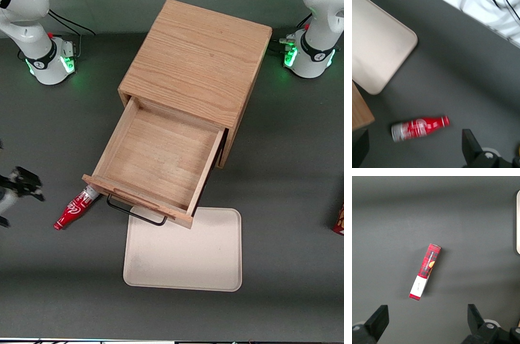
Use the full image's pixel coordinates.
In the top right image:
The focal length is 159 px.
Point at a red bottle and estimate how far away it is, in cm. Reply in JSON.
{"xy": [419, 127], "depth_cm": 50.3}
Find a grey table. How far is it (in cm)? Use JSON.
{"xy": [475, 86], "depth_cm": 53.4}
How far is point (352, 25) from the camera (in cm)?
58.3
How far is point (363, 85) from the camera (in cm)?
57.1
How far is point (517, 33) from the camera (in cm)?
52.8
